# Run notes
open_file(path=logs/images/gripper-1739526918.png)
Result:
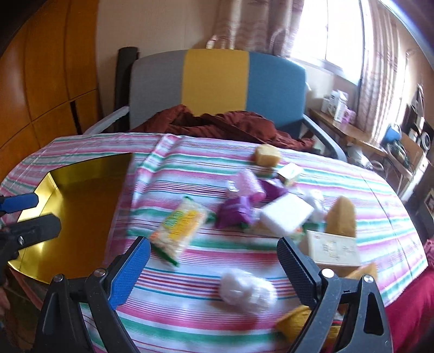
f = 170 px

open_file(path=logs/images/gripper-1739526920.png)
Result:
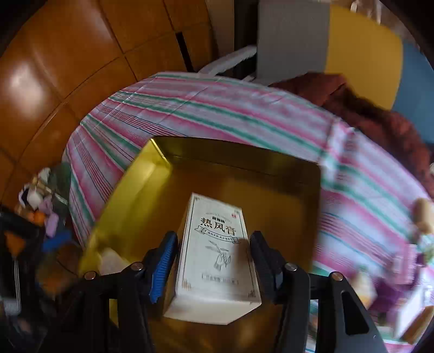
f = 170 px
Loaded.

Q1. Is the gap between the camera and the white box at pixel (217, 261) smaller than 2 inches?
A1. no

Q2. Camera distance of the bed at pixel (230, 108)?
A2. roughly 13.5 inches

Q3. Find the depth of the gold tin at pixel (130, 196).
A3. roughly 10.0 inches

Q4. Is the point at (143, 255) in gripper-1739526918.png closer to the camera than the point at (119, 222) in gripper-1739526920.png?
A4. yes

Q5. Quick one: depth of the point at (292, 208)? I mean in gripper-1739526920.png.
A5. roughly 8.2 inches

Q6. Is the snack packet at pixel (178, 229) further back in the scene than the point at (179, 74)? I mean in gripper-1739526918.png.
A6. no

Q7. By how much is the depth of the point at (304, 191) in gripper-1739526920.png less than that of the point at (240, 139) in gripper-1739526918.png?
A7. 12.9 inches

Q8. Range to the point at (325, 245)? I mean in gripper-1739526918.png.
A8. roughly 7.0 inches

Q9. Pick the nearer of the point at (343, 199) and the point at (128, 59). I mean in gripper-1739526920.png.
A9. the point at (343, 199)

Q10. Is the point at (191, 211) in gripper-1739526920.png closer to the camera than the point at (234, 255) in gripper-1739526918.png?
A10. yes

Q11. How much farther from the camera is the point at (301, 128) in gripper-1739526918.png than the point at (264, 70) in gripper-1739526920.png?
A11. 7.2 inches

